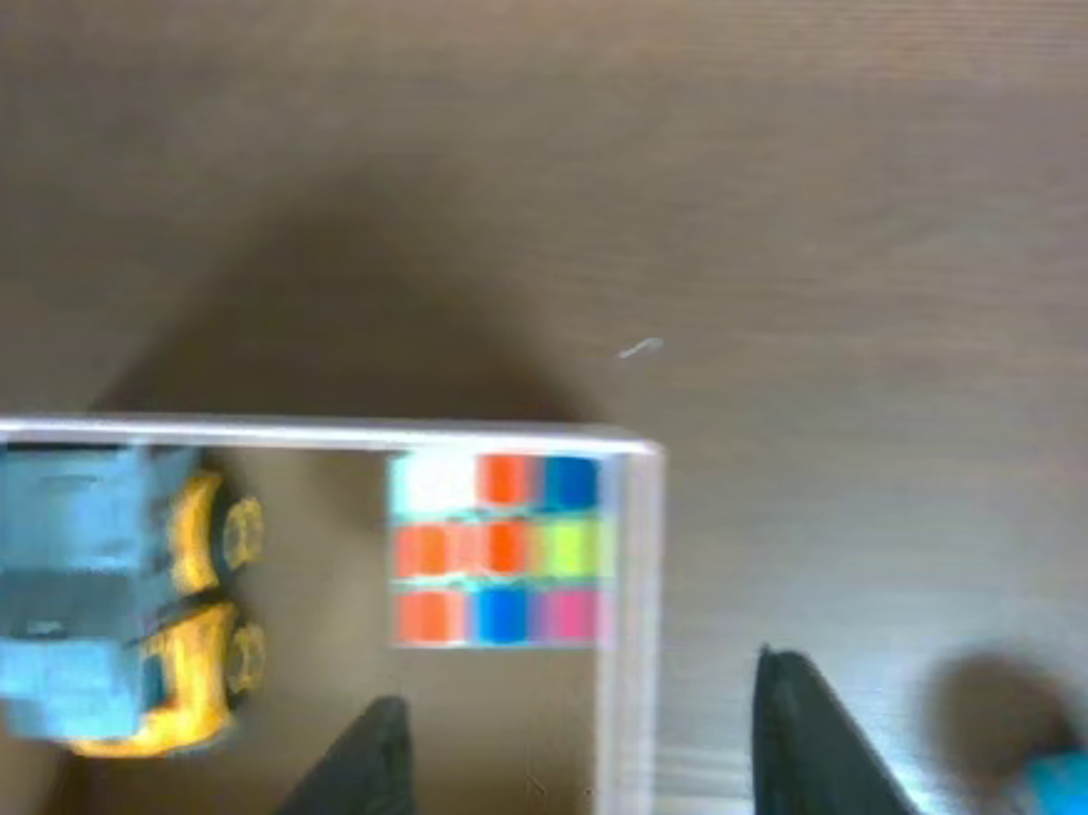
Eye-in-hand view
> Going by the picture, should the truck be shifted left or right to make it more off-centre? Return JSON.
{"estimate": "left"}
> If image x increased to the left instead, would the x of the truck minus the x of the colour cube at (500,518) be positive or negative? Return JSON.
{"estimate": "positive"}
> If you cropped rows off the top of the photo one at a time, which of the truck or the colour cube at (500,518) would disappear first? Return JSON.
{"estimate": "the colour cube"}
